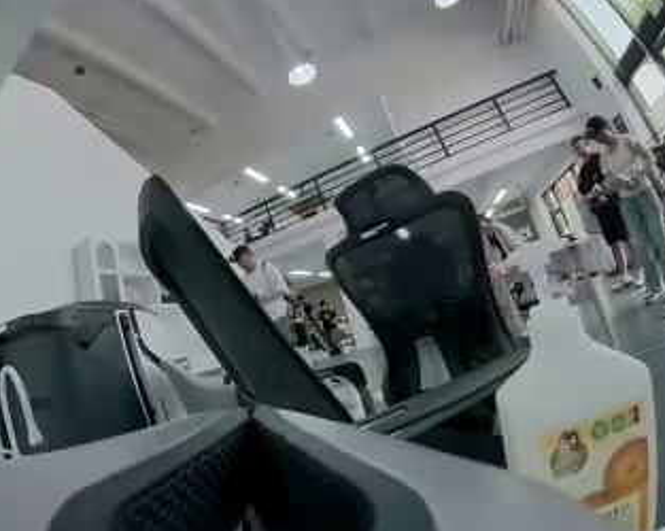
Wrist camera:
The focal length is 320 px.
1. From the surface at (391, 153), how far is the surface at (527, 52)? Round it.
approximately 3.3 m
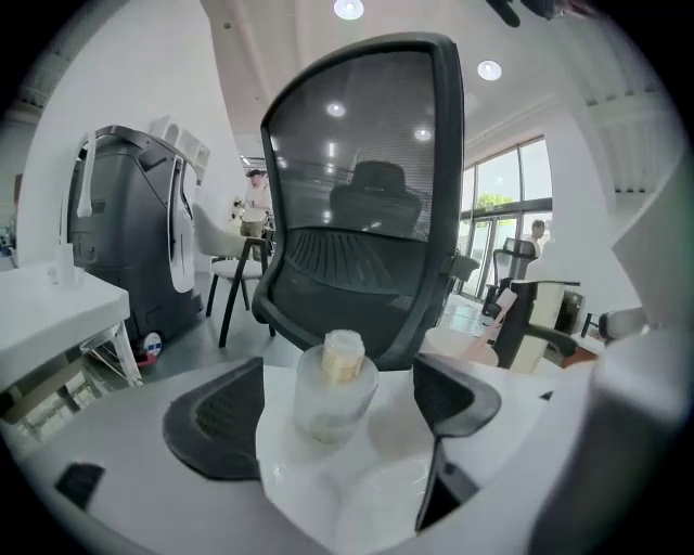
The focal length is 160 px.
2. From the surface at (225, 302), how far is the surface at (301, 154)? Round it.
approximately 1.4 m
